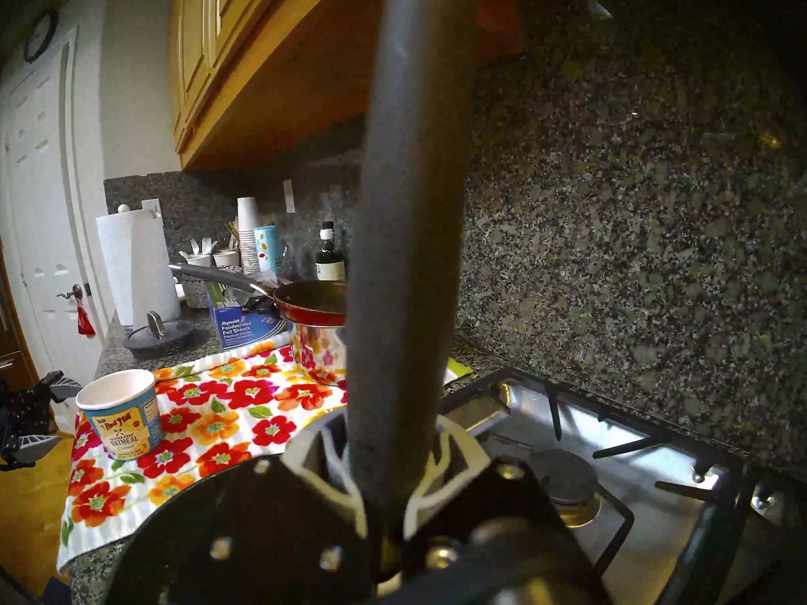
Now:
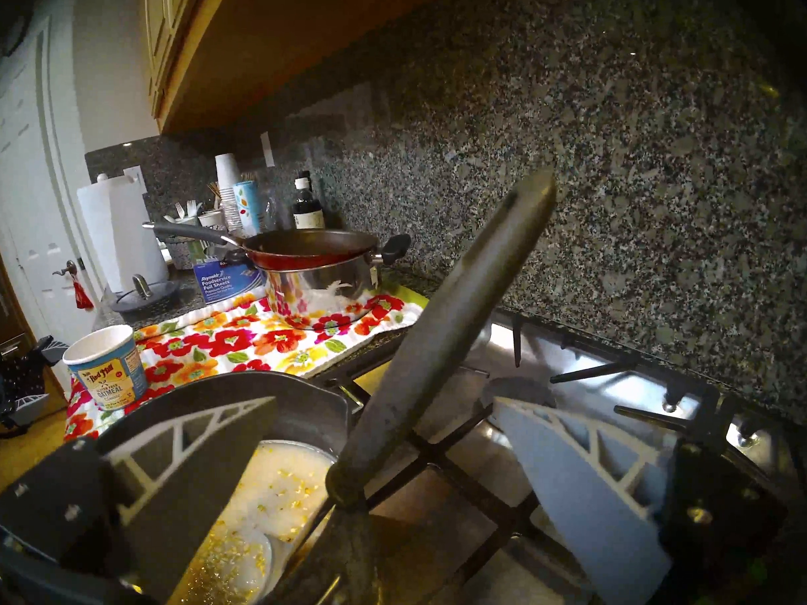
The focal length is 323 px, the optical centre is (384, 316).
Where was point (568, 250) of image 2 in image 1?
[600, 320]
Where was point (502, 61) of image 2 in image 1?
[542, 136]
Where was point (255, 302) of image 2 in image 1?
[275, 350]
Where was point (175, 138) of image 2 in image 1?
[196, 175]
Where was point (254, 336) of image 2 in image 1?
[276, 389]
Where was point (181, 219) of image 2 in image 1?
[195, 256]
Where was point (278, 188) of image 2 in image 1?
[296, 234]
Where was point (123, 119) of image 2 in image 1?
[145, 151]
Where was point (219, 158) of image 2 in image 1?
[241, 201]
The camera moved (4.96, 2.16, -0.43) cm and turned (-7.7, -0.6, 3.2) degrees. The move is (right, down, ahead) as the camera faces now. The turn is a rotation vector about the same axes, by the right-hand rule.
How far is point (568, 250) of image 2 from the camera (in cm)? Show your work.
In image 1: (600, 320)
Lens distortion: too large to triangulate
Estimated depth ~ 39.2 cm
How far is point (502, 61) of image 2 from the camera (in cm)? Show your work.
In image 1: (542, 136)
Lens distortion: too large to triangulate
Estimated depth ~ 35.9 cm
